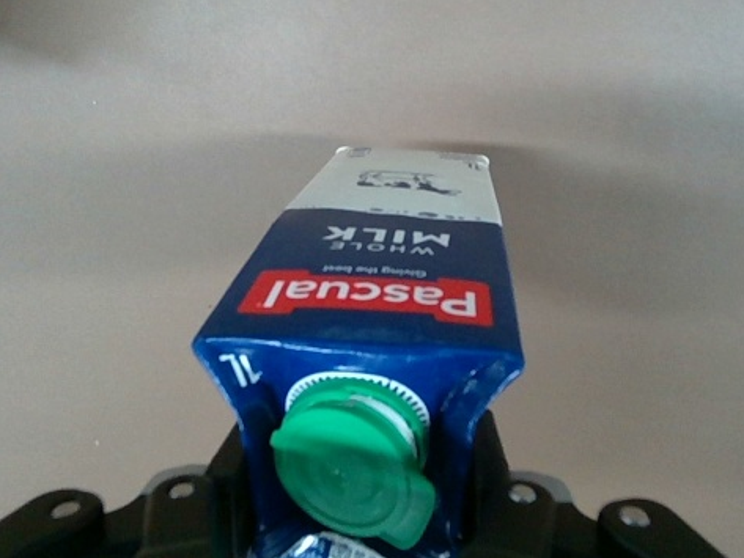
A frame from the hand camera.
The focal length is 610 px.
**Question:** Can you tell whether the green cap is broader than 0.061 m?
**Answer:** no

**Question:** For this image, determine the depth of the green cap. Measure in m. Leave out the unit.
**Answer:** 0.122

